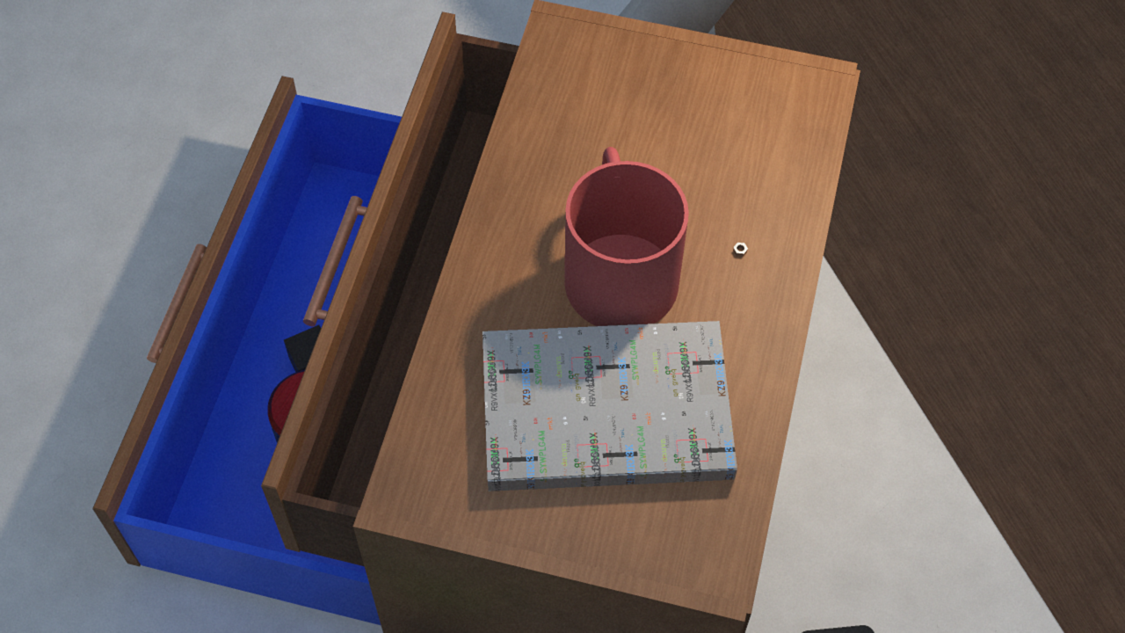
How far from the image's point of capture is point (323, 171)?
1.62 m

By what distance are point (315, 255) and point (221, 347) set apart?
0.15 m

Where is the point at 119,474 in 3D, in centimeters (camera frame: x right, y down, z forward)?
(-37.1, 13.2, 130.8)

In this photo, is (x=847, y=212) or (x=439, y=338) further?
(x=847, y=212)

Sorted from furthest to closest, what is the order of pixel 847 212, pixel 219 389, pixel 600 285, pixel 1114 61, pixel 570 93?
pixel 1114 61 → pixel 847 212 → pixel 219 389 → pixel 570 93 → pixel 600 285

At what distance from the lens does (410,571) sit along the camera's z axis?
116.7 cm

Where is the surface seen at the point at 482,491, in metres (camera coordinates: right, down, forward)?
(-0.058, 0.127, 1.131)

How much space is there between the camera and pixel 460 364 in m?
1.18

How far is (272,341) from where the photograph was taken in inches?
59.64

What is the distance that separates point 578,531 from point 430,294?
339mm

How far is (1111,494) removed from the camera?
89.28 inches

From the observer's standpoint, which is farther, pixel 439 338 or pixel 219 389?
pixel 219 389

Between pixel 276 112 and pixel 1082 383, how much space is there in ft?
4.58

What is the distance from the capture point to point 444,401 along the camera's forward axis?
116.7cm

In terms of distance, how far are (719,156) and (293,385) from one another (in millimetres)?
421

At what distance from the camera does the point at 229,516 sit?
1.42m

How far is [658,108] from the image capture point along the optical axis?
130.7cm
